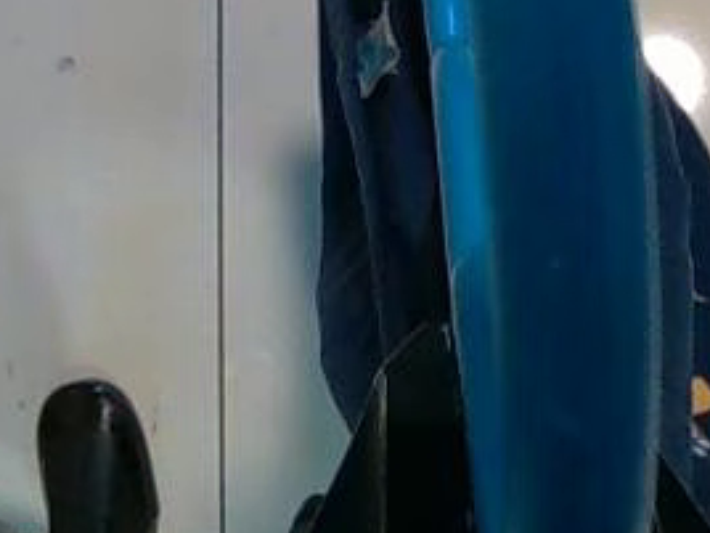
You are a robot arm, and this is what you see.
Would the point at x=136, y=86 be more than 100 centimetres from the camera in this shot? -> no
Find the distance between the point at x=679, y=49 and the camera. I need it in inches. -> 25.4 inches
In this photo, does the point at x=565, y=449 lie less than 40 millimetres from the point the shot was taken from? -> no
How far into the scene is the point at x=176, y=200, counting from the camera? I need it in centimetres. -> 68.2 centimetres
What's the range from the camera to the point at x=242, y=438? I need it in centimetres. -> 69.4 centimetres
